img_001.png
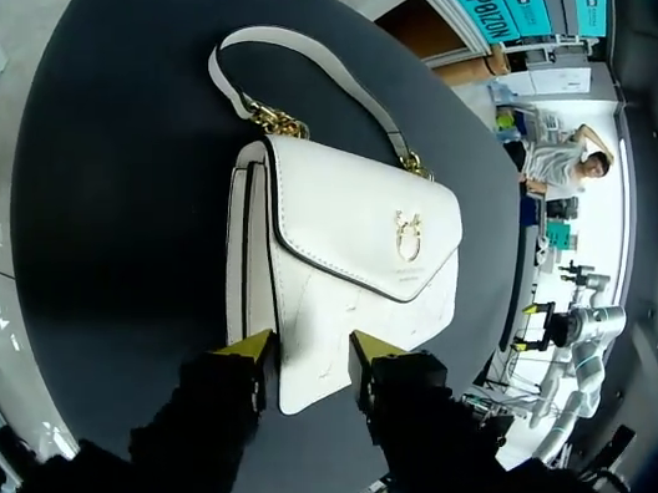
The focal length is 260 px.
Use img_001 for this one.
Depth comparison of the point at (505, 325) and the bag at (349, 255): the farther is the point at (505, 325).
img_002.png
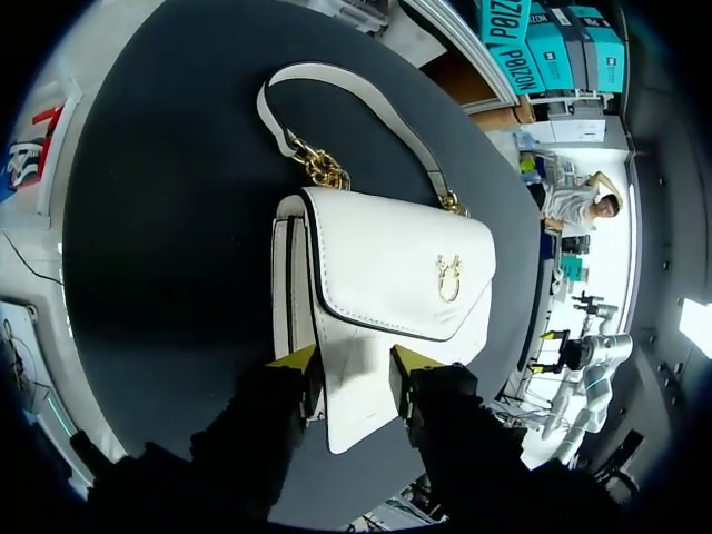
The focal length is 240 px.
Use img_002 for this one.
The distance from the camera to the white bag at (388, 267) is 12 cm.
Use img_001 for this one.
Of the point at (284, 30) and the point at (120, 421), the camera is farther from the point at (284, 30).
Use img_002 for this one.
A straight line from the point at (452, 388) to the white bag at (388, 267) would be 7 cm long.
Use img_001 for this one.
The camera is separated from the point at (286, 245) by 10 cm.
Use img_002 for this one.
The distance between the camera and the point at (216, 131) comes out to 10 cm.
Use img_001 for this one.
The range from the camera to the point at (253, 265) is 12 cm.
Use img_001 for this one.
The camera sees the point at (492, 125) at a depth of 326 cm.
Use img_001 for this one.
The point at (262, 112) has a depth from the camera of 14 cm.
